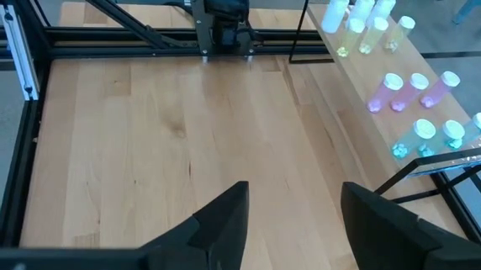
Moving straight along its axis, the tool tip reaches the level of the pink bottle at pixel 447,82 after 0.33 meters.
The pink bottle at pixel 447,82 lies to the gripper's right.
